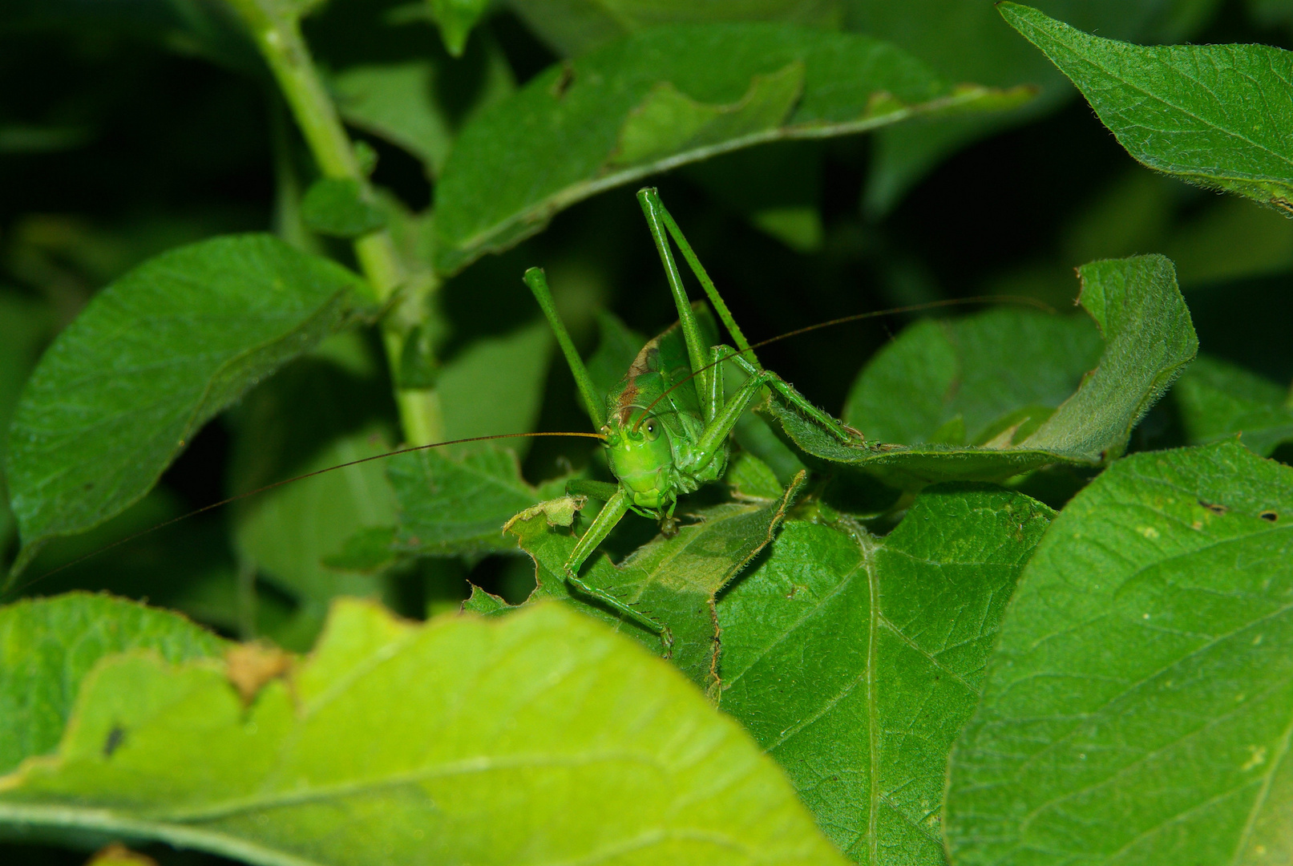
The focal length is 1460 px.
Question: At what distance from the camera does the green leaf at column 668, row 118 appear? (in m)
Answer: 0.16m

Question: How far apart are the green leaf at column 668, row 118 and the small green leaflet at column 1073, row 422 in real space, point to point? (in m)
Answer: 0.06m

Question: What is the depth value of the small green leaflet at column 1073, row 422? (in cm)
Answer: 12cm

